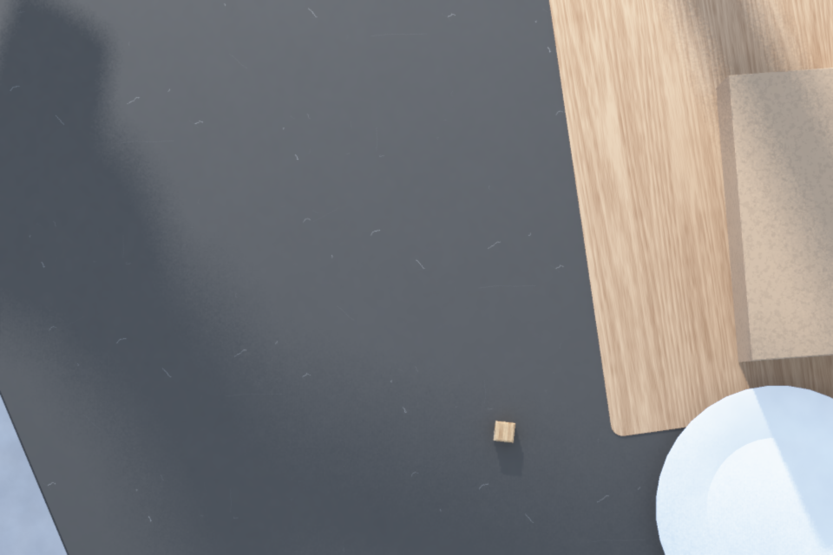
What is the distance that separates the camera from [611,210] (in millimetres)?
2243

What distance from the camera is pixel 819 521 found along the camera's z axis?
7.301ft

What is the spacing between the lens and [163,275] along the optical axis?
2.240 m

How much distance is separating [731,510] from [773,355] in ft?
0.545

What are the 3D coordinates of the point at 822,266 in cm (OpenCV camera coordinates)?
(35.4, -0.9, 214.8)

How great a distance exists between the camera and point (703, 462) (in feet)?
7.290

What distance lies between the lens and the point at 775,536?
87.58 inches

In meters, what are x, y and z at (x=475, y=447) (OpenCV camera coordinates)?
(0.053, 0.154, 2.233)

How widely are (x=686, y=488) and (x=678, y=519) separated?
0.028m

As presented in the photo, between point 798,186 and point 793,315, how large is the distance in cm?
11.3

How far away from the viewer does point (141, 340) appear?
2.237 metres

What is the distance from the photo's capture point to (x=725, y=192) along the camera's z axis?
223.3 cm

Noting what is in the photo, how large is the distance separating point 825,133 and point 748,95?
75mm

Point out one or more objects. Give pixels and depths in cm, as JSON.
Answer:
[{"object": "block", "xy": [504, 431], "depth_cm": 221.6}]

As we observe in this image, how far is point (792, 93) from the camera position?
2.155 metres
